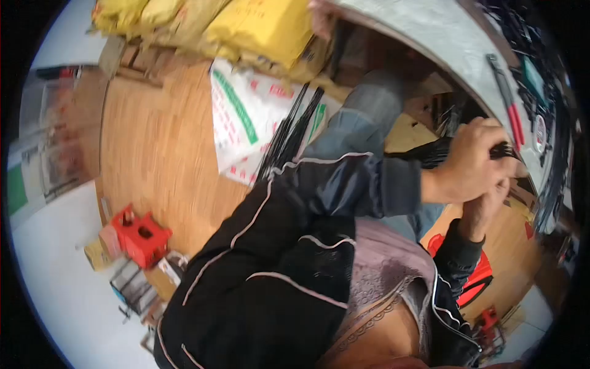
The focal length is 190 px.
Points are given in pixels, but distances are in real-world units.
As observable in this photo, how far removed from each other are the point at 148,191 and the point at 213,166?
89.8 cm

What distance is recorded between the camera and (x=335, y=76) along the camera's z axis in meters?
0.87

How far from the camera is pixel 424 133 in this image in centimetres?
90.3

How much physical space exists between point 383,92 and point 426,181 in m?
0.28

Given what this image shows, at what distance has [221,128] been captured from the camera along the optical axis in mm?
1025

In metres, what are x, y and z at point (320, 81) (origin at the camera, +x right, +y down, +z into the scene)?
(0.119, -0.538, 0.892)

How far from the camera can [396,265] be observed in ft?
0.61

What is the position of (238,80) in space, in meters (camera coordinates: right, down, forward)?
(-0.335, -0.576, 0.912)

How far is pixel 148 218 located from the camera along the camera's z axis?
141.5 centimetres

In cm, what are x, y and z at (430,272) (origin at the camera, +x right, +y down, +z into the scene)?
(17.9, 12.1, 18.8)

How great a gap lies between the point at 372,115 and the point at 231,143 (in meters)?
0.88

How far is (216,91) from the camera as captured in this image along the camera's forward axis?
3.154 ft

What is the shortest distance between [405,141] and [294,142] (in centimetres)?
61.8

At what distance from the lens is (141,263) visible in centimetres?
114.6

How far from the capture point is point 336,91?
0.89 m

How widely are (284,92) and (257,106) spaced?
6.58 inches

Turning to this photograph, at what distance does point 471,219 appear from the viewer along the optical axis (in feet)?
0.59
